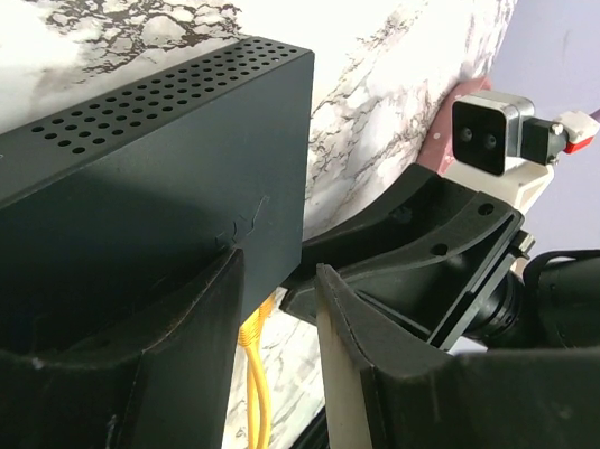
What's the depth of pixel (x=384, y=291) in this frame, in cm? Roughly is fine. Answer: 22 cm
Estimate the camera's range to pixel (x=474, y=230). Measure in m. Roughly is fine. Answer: 0.22 m
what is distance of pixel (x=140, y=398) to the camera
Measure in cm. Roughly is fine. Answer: 6 cm
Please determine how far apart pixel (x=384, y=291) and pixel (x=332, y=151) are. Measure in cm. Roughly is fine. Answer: 8 cm
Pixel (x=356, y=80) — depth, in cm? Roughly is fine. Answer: 24 cm
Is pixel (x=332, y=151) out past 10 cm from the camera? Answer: yes
